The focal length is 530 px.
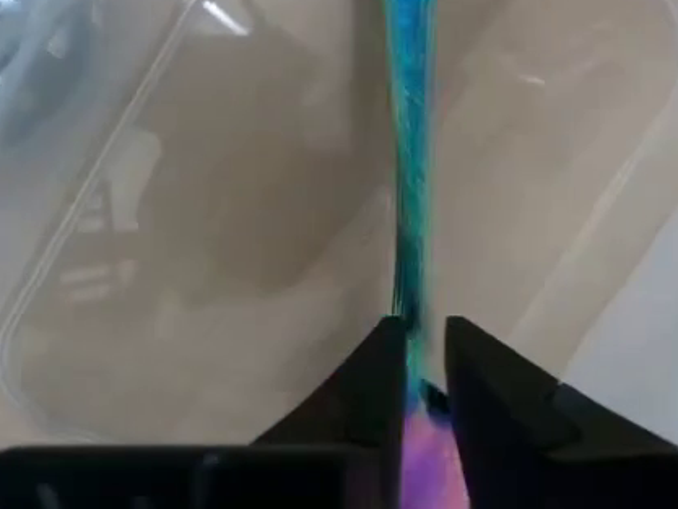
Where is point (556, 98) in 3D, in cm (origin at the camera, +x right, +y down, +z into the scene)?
(5.8, -4.2, 13.6)

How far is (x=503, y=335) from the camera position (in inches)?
6.08

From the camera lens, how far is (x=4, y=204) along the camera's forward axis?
113 mm

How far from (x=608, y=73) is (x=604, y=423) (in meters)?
0.112

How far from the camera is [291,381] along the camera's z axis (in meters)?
0.141

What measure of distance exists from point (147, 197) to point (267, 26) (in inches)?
1.78

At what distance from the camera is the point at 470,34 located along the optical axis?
12.5 centimetres

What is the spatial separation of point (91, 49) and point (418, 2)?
70 millimetres

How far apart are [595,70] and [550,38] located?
17 mm

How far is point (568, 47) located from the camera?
0.436 feet

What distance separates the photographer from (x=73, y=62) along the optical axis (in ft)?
0.354

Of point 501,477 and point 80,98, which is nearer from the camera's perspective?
point 501,477

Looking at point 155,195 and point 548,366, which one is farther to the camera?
point 548,366

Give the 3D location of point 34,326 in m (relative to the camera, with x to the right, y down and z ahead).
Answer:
(-0.066, 0.016, 0.121)

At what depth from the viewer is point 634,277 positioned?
161 mm

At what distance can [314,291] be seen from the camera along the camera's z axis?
0.443 ft

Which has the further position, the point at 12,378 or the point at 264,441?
the point at 12,378
